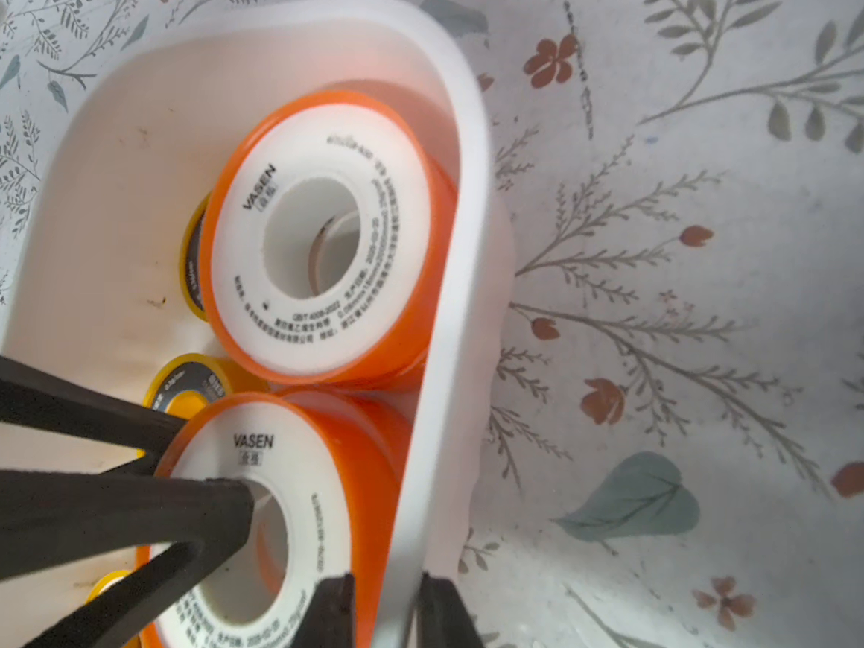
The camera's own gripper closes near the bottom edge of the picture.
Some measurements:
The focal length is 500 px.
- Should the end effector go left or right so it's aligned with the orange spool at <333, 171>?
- Looks like left.
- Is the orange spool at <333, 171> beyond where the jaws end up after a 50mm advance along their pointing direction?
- yes
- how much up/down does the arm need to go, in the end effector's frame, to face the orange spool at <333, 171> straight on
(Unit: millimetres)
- Looks like 63mm up.
